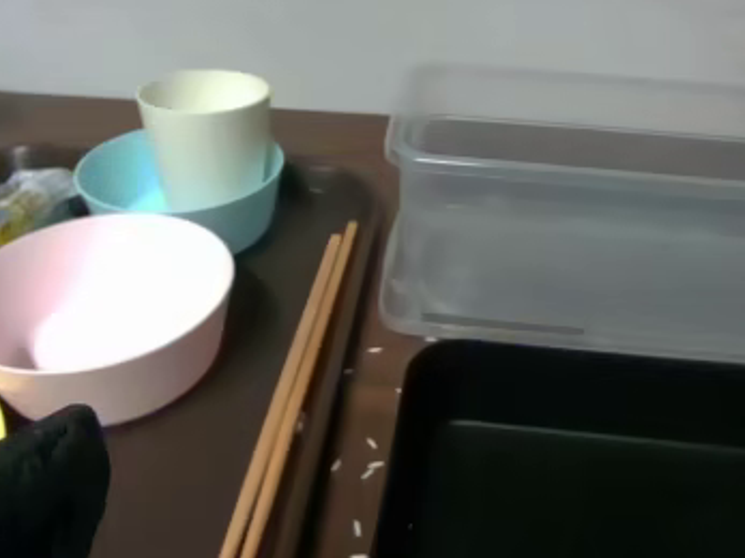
<question>After a vertical flip (top swapped with bottom), which half of the image would the part of the light blue bowl @ 114,174 be in, left or right? Format: JSON</question>
<answer>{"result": "left"}</answer>
<question>Mirror this picture across its vertical midline: is the light blue bowl @ 114,174 now right or left of centre? Format: JSON</question>
<answer>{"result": "right"}</answer>
